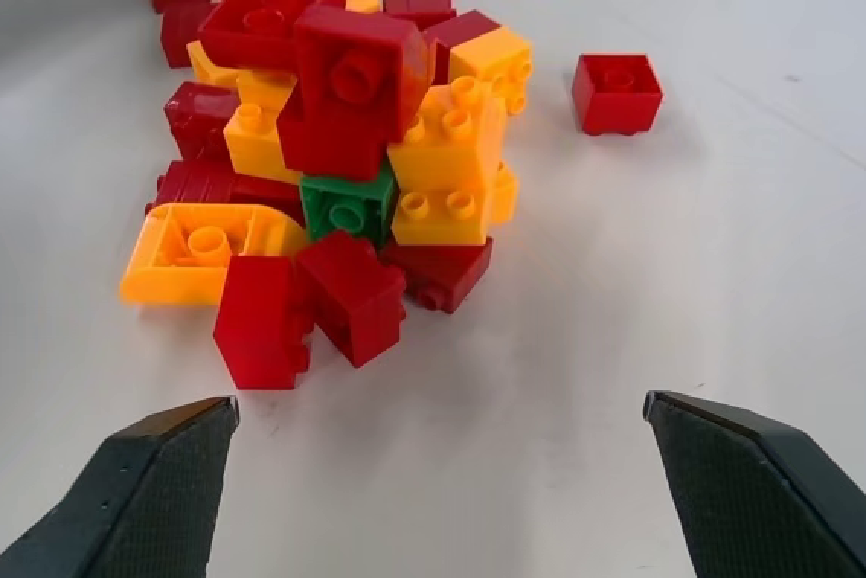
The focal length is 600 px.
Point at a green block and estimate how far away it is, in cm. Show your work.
Position in the image: (345, 206)
Endpoints: (305, 216), (395, 200)
Size in the image = √((395 − 305)² + (216 − 200)²) = 91 px
True size ≈ 2.8 cm
Distance from the camera = focal length × true size / size in the image = 600 × 2.8 / 91 = 18.5 cm
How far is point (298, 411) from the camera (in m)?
0.186
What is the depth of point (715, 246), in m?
0.222
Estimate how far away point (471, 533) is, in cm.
16.4
